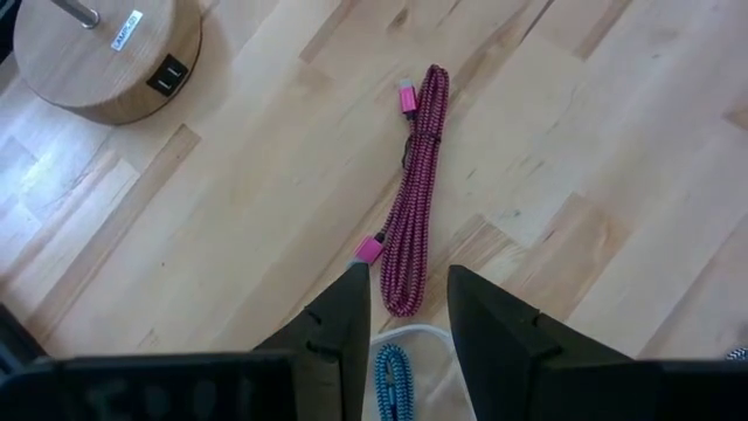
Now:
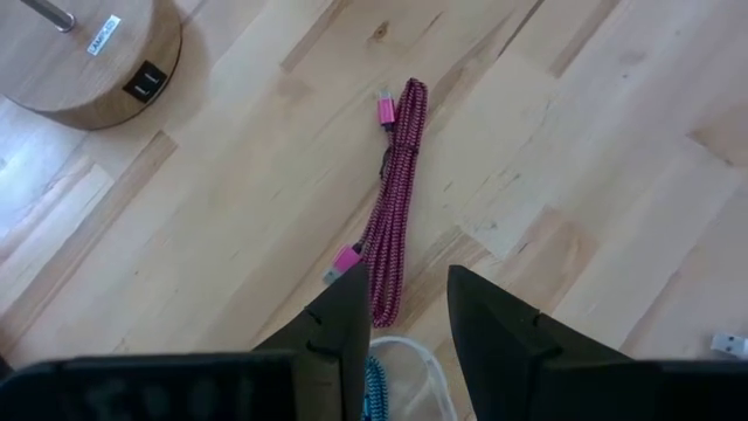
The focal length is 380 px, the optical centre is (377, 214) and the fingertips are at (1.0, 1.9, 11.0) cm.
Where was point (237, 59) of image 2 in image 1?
[257, 50]
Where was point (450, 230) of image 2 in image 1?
[473, 219]
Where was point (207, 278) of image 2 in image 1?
[230, 271]
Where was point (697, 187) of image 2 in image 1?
[734, 172]
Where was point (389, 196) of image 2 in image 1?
[412, 185]
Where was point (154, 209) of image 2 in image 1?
[179, 202]
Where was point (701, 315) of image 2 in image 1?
[740, 303]
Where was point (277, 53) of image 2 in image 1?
[296, 43]
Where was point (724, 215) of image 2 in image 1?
out of view
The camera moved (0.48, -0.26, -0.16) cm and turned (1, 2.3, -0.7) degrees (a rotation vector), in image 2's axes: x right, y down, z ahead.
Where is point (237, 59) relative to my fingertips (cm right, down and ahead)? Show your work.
Match in image 1: (257, 50)
Lens distortion: small
With the camera's turn undone = (257, 50) rotated by (-1, -2.3, 0.7) degrees = (243, 54)
Shift in x = 243 - 237 = 6 px, too small to triangulate
Depth by eye ≈ 29.5 cm
Right of the camera ≈ -10.9 cm
Down from the camera ≈ -12.2 cm
Offset = (right, down, depth) - fingertips = (-10.9, -12.2, 29.5) - (1.0, 1.9, 11.0) = (-11.9, -14.1, 18.5) cm
If I closed now, would that point be between the fingertips? no
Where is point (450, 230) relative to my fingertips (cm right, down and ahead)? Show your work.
Match in image 1: (473, 219)
Lens distortion: small
With the camera's turn undone = (473, 219) rotated by (-1, -2.3, 0.7) degrees = (457, 227)
Shift in x = 457 - 450 = 7 px, too small to triangulate
Depth by eye ≈ 25.9 cm
Right of the camera = (x - centre x) · depth / focal length = (450 - 377) · 25.9 / 380 = 5.0 cm
Down from the camera = (y - centre y) · depth / focal length = (230 - 214) · 25.9 / 380 = 1.1 cm
Offset = (right, down, depth) - fingertips = (5.0, 1.1, 25.9) - (1.0, 1.9, 11.0) = (4.0, -0.8, 14.9) cm
If I closed now, would that point be between the fingertips? no
